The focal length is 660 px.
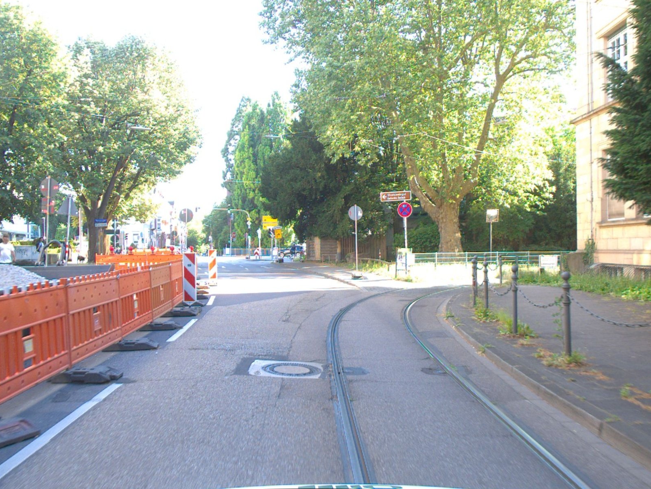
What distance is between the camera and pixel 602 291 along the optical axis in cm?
1732

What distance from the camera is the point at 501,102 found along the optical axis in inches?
1427

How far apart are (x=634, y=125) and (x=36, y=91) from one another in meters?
33.7

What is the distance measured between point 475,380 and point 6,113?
116ft

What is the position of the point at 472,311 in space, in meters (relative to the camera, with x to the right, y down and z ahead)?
(3.21, 1.39, 14.43)

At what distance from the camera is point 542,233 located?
42.0m

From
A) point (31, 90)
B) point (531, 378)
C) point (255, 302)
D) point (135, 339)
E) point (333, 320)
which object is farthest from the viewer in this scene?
point (31, 90)

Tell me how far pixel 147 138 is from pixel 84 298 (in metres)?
40.7

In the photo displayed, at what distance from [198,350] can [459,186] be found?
103ft

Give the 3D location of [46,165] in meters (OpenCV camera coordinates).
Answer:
(-15.60, -4.19, 36.45)

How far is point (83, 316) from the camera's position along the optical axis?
7.98m

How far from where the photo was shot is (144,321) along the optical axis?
1114 cm

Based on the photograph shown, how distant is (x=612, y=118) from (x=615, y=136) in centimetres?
39

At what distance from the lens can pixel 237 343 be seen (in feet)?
33.7

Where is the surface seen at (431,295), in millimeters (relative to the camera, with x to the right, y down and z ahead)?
(3207, 1478, 19983)

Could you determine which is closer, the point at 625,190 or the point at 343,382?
the point at 343,382

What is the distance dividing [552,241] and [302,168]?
16877 millimetres

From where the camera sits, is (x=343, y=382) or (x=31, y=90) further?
(x=31, y=90)

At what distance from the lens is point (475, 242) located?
45.5m

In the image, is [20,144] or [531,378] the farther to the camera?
[20,144]

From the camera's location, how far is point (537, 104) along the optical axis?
35.5 metres

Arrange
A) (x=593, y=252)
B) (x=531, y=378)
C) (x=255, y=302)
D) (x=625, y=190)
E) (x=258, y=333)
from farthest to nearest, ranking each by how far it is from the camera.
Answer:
(x=593, y=252) > (x=255, y=302) > (x=258, y=333) > (x=625, y=190) > (x=531, y=378)

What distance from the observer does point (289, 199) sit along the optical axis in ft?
156
